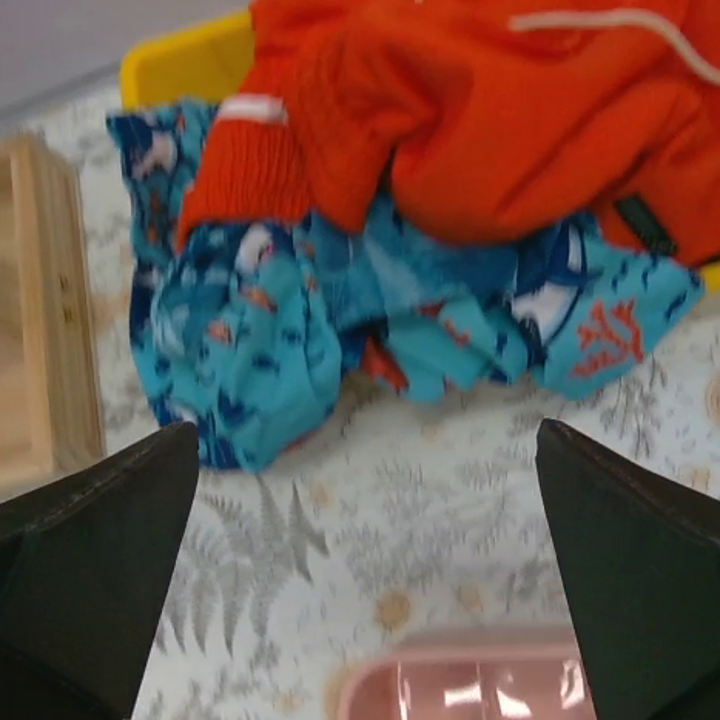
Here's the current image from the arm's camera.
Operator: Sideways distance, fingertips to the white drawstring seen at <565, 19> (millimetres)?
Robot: Estimate: 95 mm right.
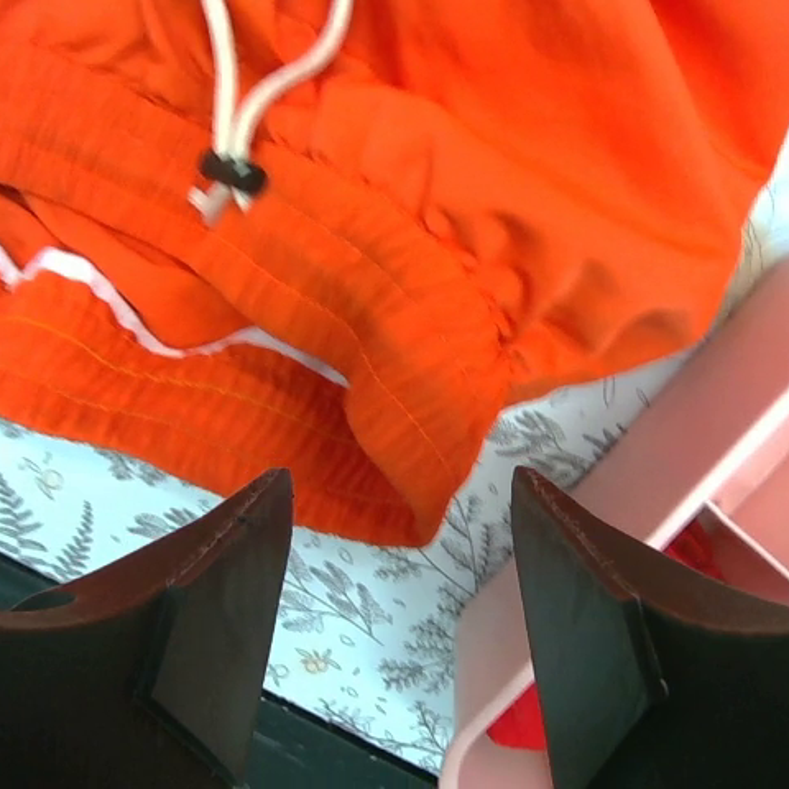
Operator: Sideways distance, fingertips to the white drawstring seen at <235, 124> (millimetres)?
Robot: Estimate: 48 mm left.
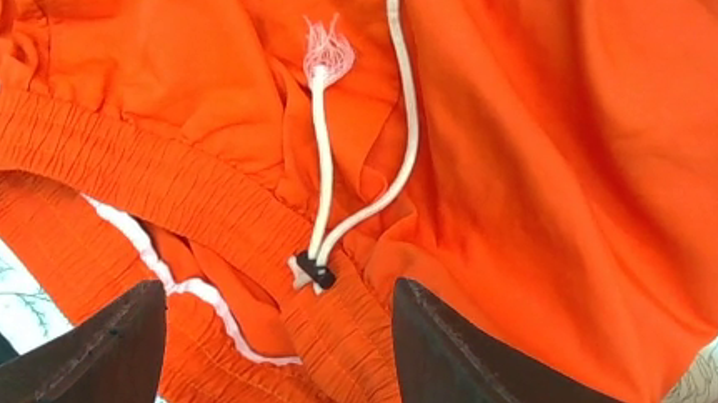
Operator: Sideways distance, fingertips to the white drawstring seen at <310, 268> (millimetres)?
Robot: Estimate: 13 mm right.
